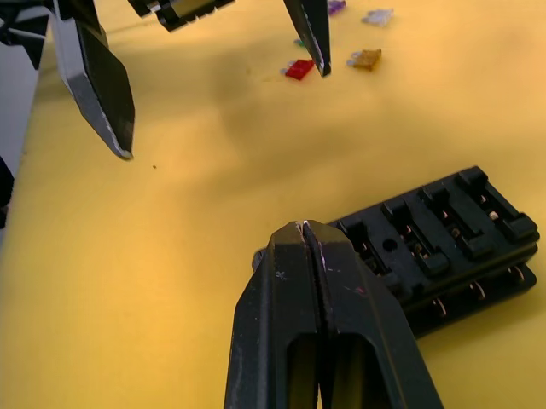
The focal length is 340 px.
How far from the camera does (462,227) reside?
4.45 inches

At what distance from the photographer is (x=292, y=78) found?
219 millimetres

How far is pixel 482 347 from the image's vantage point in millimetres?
117

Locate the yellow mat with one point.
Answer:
[171,280]

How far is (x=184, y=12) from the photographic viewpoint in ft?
0.51

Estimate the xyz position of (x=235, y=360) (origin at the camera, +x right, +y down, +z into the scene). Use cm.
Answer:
(-0.6, 2.7, 5.7)

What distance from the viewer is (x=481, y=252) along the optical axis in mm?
104

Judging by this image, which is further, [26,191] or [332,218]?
[26,191]

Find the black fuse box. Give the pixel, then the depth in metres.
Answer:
(434, 248), 0.109 metres

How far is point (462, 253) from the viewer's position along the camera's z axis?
108 millimetres

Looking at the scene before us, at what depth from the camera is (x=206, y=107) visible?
0.21 metres

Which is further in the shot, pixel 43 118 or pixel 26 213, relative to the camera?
pixel 43 118

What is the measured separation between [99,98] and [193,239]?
2.86 inches

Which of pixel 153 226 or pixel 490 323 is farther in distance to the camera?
pixel 153 226

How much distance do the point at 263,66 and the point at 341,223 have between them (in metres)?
0.15

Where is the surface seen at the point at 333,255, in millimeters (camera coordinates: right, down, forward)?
(13, 11, 72)

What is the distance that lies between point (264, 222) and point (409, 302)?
7.4 cm

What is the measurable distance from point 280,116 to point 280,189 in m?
0.06

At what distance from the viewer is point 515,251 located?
106mm
